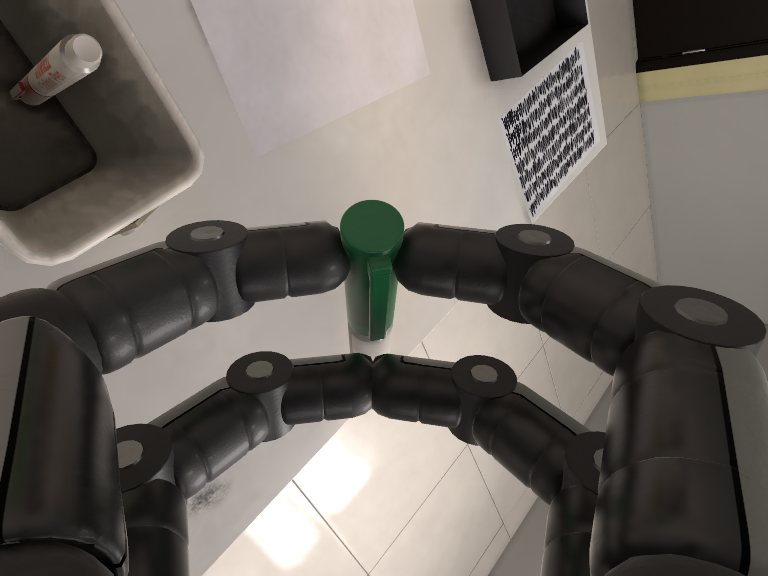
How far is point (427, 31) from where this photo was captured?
0.47 meters

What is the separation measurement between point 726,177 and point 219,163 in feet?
9.20

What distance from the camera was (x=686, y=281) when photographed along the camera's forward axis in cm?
296.2

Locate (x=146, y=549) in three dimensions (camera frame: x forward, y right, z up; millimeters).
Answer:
(81, -39, -43)

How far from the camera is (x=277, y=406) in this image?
11.8 cm

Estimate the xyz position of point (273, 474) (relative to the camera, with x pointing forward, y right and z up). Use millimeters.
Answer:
(443, -99, -167)

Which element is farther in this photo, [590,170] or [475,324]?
[590,170]

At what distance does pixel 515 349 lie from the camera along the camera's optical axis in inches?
82.95

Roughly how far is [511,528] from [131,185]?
254.6 centimetres

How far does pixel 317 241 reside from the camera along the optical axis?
103mm

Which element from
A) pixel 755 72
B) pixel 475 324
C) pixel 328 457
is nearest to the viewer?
pixel 328 457

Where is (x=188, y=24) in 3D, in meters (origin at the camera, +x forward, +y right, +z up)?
(0.332, -0.132, 0.177)

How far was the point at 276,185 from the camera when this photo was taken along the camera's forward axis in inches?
15.60

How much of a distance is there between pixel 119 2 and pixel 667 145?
281.9 cm

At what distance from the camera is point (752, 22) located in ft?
6.61

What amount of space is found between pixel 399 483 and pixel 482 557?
0.81 m

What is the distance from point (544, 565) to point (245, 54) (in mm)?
375

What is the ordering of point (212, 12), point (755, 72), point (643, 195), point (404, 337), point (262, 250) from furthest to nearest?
point (643, 195) → point (755, 72) → point (404, 337) → point (212, 12) → point (262, 250)

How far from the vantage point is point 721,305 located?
79mm

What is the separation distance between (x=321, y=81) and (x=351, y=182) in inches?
3.43

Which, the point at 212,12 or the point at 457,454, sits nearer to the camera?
the point at 212,12

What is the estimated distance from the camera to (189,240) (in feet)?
0.32
